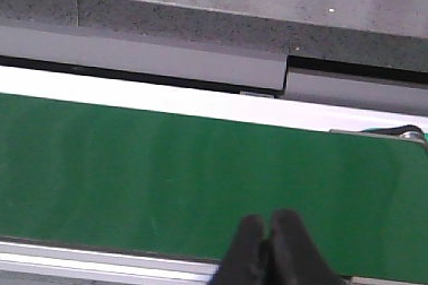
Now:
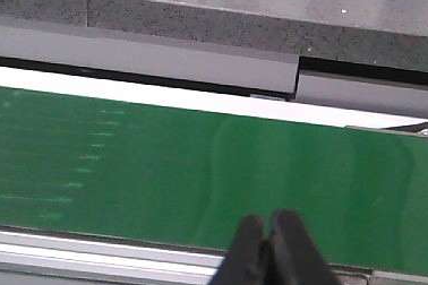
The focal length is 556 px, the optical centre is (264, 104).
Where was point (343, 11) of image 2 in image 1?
[331, 10]
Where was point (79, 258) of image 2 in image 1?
[75, 266]
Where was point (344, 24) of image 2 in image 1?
[332, 24]
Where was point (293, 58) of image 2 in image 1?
[282, 56]
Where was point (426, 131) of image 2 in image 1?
[407, 134]
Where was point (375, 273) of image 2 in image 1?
[354, 279]
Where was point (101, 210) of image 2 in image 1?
[94, 220]
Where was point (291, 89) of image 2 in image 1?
[280, 87]
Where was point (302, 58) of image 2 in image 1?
[291, 57]
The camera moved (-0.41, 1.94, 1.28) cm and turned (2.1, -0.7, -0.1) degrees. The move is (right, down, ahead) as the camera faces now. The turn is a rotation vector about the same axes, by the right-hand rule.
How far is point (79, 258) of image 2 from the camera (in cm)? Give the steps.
Same point in image 1: (75, 266)
Lens distortion: small
Corrected for the turn = (75, 266) rotated by (-2.1, 0.7, 0.1) degrees = (80, 287)
Disparity in y = 287 - 258 = 29 px
Pixels from centre = 287 - 104 = 183 px
Depth = (focal length × move down - pixels from centre × move ahead) / disparity = (556 × 1.94 - 183 × 1.28) / 29 = (1078.64 - 234.24) / 29 = 844.4 / 29 = 29.1 cm
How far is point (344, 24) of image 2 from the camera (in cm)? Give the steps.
Same point in image 1: (332, 24)
Lens distortion: small
Corrected for the turn = (332, 24) rotated by (-2.1, 0.7, 0.1) degrees = (339, 45)
Disparity in y = 45 - 24 = 21 px
Pixels from centre = 45 - 104 = -59 px
Depth = (focal length × move down - pixels from centre × move ahead) / disparity = (556 × 1.94 - (-59) × 1.28) / 21 = (1078.64 - (-75.52)) / 21 = 1154.16 / 21 = 55.0 cm
